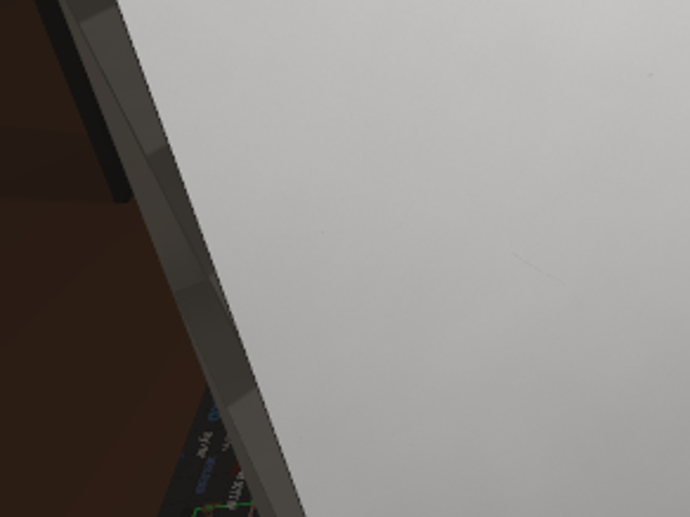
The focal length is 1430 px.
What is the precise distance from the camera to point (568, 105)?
28.0 cm

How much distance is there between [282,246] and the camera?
275mm

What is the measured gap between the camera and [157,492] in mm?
2502

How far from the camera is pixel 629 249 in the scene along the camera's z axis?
0.989 feet

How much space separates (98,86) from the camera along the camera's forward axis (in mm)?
577

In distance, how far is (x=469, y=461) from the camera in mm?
314

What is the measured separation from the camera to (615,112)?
28.5 centimetres
